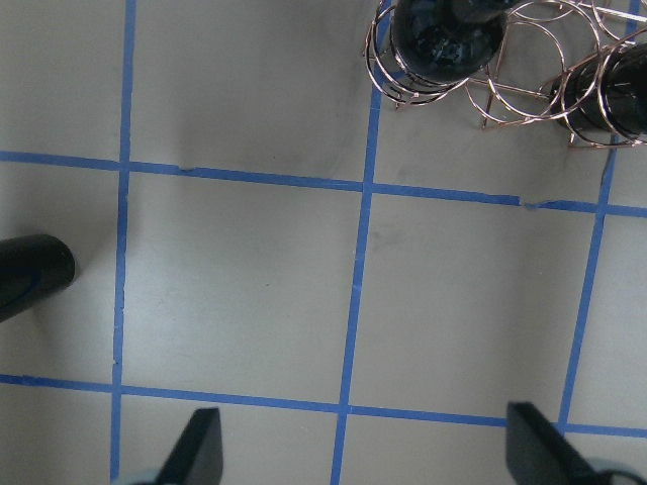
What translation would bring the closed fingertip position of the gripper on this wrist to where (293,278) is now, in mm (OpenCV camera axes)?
(-48, -20, 322)

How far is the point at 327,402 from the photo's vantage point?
19.77 inches

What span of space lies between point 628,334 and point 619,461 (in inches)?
5.75

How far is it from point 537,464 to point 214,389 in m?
0.428

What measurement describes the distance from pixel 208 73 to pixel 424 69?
0.235 metres

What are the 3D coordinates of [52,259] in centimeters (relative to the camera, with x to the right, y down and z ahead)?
(-26.6, 1.9, 44.7)

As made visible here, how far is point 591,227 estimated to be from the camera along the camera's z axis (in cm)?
47.2

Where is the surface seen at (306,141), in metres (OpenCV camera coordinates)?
(-0.022, -0.096, 0.461)

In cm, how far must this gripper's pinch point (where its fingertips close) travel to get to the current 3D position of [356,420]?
37.2

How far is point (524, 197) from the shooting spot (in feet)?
1.534

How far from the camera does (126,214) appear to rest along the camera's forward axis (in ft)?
1.551

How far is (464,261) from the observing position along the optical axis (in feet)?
1.568

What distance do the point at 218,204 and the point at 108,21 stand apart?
0.202m

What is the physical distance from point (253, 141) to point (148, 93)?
4.39 inches

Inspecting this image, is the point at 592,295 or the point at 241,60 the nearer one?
the point at 241,60

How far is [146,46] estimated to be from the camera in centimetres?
44.8

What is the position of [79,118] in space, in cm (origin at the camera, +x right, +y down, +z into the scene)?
(-24.6, -11.9, 45.8)

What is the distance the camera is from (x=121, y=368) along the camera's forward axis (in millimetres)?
497

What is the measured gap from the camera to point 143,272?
482 mm

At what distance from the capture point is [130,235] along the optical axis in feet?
1.561

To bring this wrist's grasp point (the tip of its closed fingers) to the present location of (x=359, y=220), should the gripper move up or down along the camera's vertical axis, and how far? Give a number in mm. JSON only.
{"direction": "up", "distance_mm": 79}

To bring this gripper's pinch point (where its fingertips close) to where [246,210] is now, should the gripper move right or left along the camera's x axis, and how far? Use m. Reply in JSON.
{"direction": "left", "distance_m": 0.095}

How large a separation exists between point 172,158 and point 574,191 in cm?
40.2

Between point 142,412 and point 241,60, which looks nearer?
point 241,60

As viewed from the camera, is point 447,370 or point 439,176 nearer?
point 439,176
